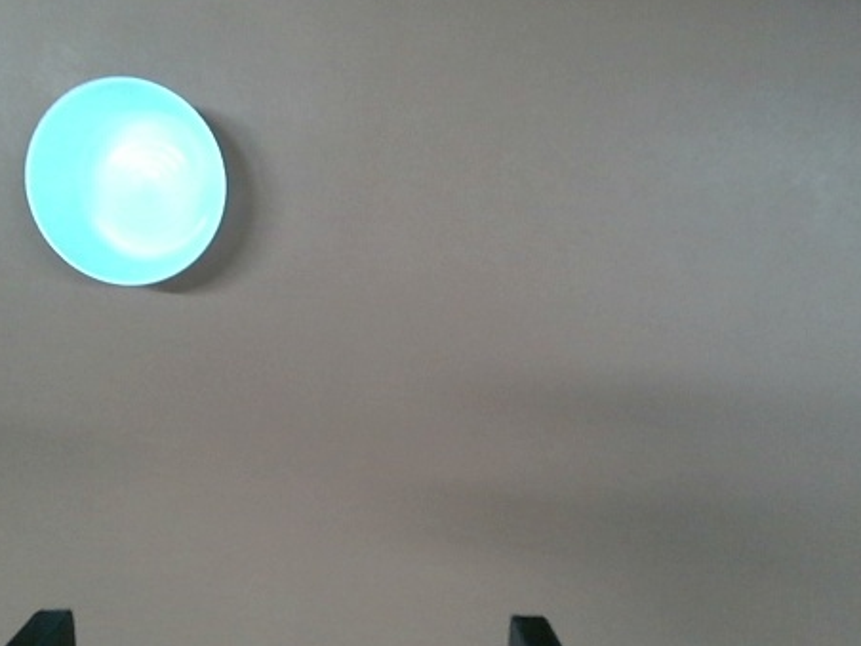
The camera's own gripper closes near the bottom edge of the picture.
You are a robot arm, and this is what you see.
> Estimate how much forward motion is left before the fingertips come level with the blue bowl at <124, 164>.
325 mm
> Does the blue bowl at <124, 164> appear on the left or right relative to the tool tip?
Left
